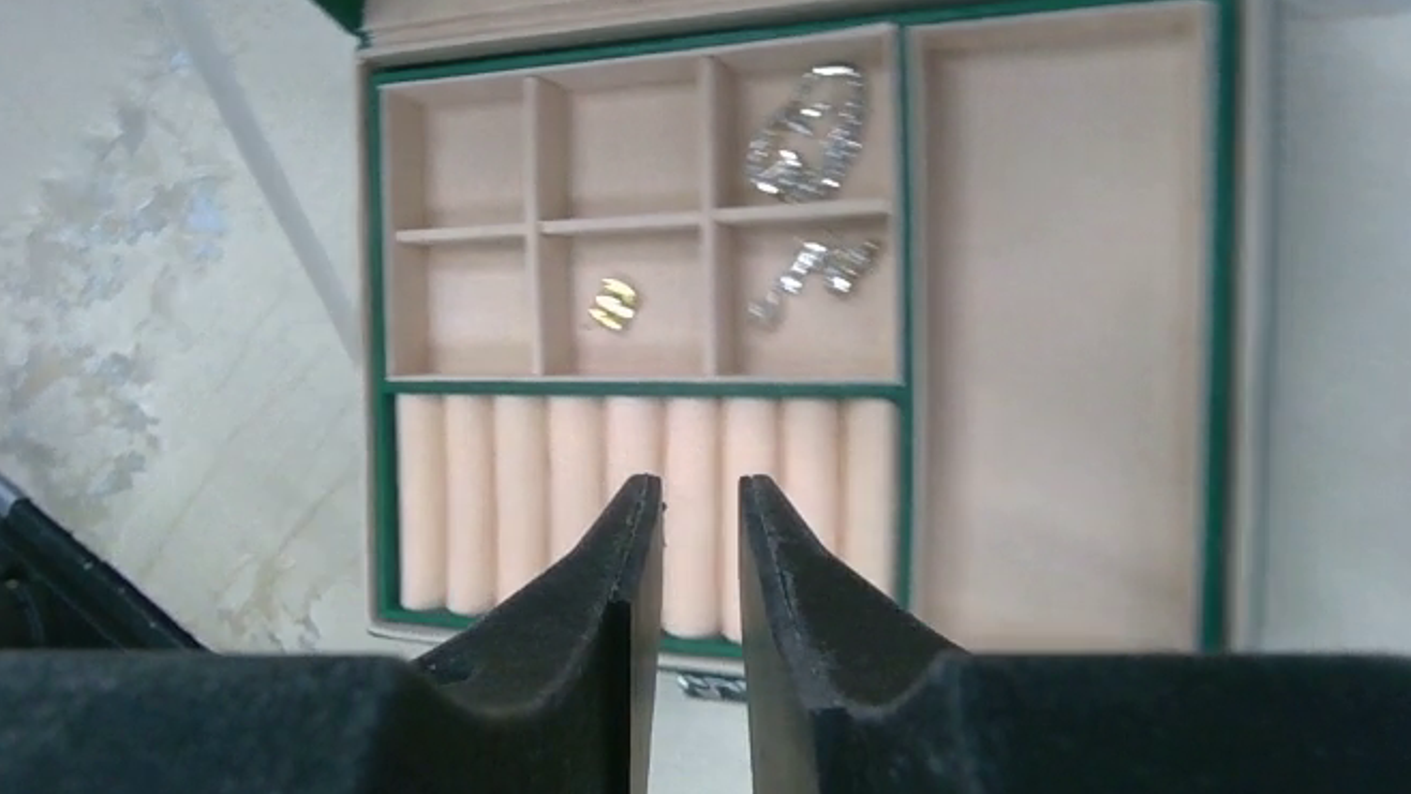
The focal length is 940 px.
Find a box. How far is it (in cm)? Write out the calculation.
Position in the image: (996, 408)
Endpoints: (367, 261), (1261, 261)
Span in the image = 1261 - 367 = 894 px
Real span ≈ 22.1 cm
Depth = focal length × real span / span in the image = 940 × 22.1 / 894 = 23.2 cm
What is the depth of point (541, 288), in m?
0.250
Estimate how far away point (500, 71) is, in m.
0.245
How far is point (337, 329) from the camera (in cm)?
33.8
